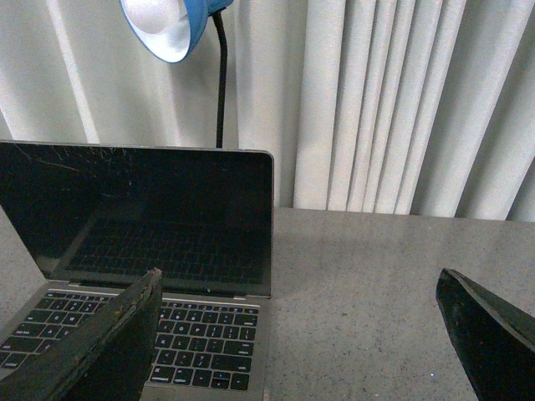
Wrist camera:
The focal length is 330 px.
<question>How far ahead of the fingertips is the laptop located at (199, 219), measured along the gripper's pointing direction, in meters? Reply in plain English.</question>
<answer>0.220m from the fingertips.</answer>
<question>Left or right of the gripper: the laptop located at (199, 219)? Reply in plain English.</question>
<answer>Left.</answer>
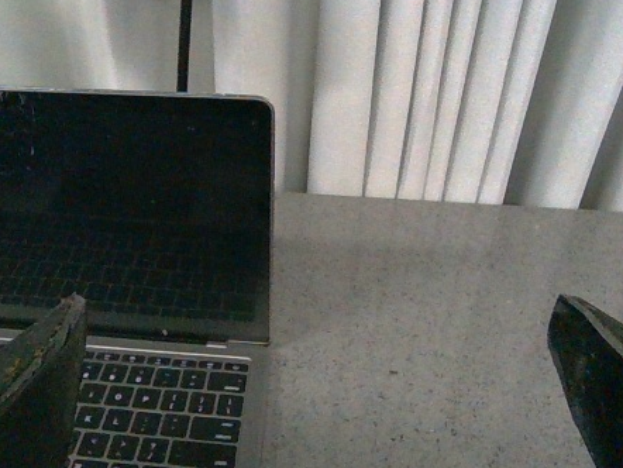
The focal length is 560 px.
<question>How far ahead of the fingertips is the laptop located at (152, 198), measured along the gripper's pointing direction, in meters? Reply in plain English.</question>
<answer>0.217m from the fingertips.</answer>
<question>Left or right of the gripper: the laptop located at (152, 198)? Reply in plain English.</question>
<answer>Left.</answer>
